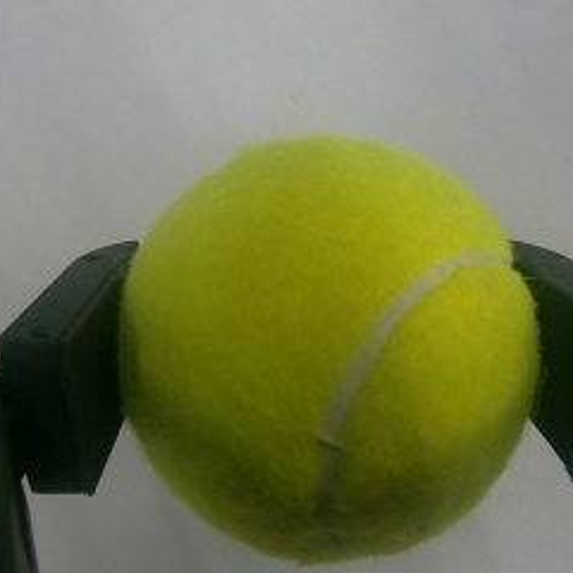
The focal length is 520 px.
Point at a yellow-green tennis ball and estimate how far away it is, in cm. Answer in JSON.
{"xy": [330, 340], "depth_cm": 6.4}
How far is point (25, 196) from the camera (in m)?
0.16
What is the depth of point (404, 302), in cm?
6.4
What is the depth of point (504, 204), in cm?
15.6
